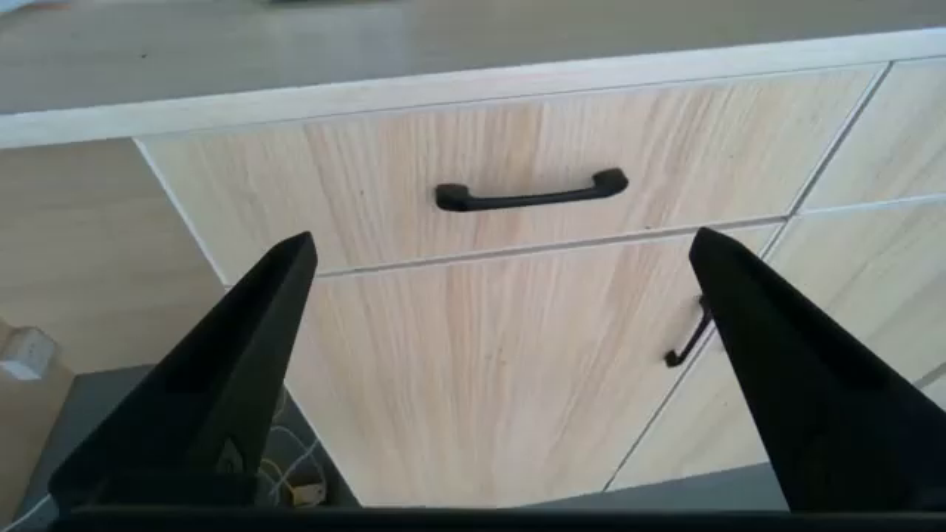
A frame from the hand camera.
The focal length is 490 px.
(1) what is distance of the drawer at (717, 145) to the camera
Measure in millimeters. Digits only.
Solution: 349
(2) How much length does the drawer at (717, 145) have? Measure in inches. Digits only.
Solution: 18.4
